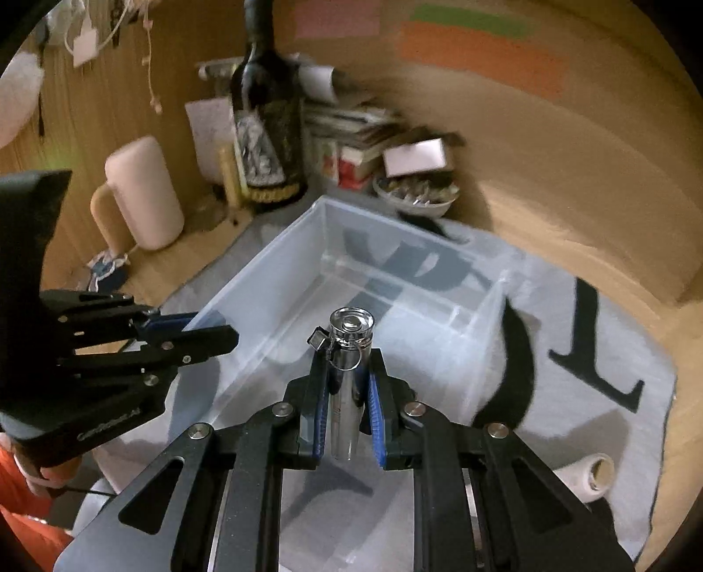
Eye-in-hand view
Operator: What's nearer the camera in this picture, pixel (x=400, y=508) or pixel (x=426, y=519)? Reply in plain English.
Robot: Pixel (x=426, y=519) is the nearer one.
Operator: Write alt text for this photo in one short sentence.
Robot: A black gripper holds a shiny metal object above a clear plastic bin on a cluttered wooden desk.
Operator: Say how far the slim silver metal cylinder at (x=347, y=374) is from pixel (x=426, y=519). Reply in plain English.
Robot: Straight line: 67 millimetres.
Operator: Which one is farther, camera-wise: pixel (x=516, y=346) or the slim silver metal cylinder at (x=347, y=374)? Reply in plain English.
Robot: Pixel (x=516, y=346).
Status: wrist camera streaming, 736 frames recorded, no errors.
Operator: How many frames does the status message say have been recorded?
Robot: The status message says 736 frames have been recorded.
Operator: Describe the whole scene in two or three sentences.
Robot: A black gripper holds a shiny metal object over a clear plastic bin, which sits on a grey cloth with large black lettering. Behind it are a dark bottle, a pale mug, a stack of papers and books and a small bowl of items, against a wooden wall. Another black gripper reaches in from the left, with someone's hand and orange sleeve below it.
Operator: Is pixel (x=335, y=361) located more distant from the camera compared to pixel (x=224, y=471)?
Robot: yep
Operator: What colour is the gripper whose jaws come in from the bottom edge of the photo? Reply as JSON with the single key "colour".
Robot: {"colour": "black"}
